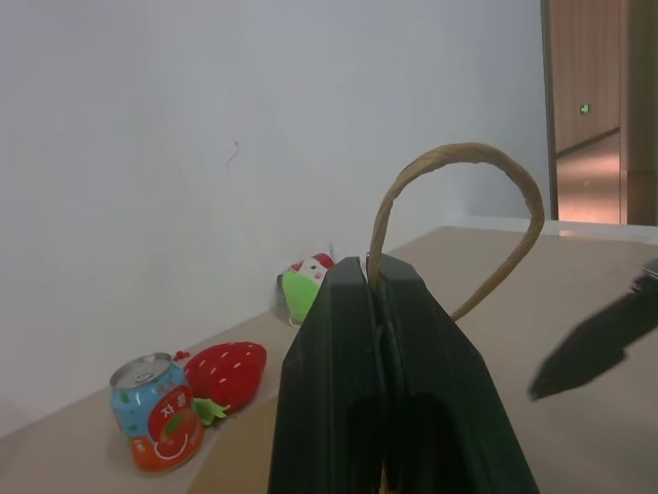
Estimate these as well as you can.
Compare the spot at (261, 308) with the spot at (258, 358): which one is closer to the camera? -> spot at (258, 358)
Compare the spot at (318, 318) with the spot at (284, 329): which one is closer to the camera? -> spot at (318, 318)
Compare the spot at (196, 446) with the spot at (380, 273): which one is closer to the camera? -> spot at (380, 273)
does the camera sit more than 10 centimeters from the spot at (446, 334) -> no
